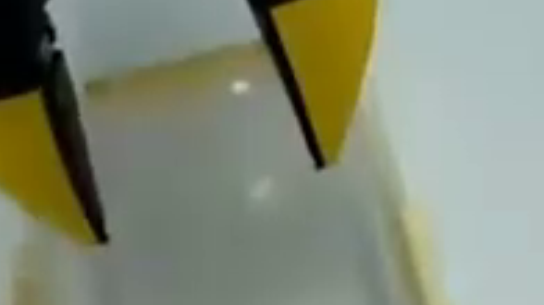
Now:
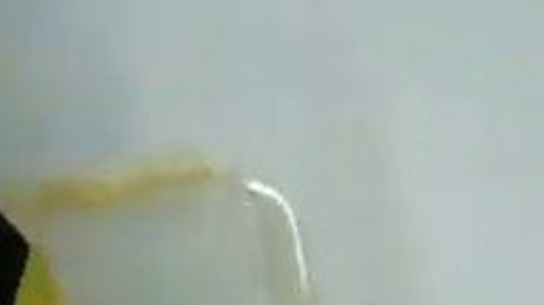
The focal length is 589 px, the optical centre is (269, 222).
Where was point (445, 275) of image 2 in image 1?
[472, 164]
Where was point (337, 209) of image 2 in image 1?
[369, 109]
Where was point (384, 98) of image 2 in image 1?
[401, 14]
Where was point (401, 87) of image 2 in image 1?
[415, 4]
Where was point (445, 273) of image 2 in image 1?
[472, 162]
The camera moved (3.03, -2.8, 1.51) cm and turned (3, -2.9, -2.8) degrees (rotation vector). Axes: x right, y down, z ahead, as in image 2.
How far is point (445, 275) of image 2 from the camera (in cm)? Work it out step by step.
Match in image 1: (472, 164)
Lens distortion: too large to triangulate
Estimated depth ≈ 21.4 cm
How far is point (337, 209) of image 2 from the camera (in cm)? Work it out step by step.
Match in image 1: (369, 109)
Lens distortion: small
With the camera's turn undone = (369, 109) rotated by (-3, 2.9, 2.8) degrees = (404, 145)
Shift in x = 404 - 337 = 67 px
Pixels from centre = 404 - 269 = 135 px
Depth = (focal length * move right - pixels from centre * move ahead) / shift = (589 * 3.03 - 135 * 1.51) / 67 = (1784.67 - 203.85) / 67 = 1580.82 / 67 = 23.6 cm
